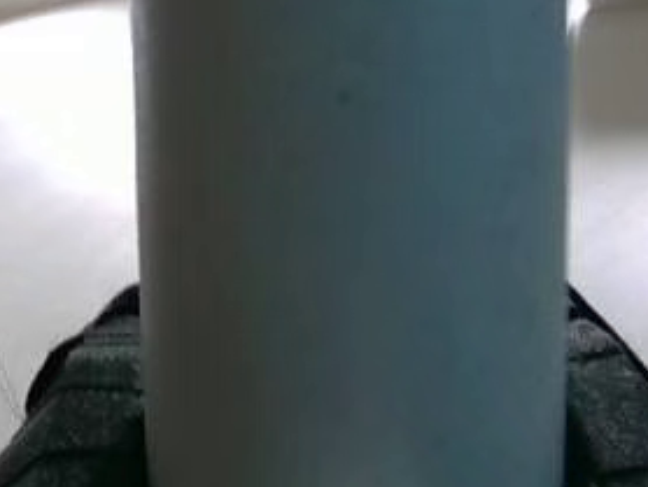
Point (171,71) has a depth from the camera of 6.1 centimetres.
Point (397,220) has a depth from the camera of 5.8 centimetres.
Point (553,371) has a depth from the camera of 6.6 centimetres.
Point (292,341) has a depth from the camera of 6.0 centimetres.
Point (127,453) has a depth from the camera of 6.6 centimetres.
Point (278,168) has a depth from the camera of 5.9 centimetres.
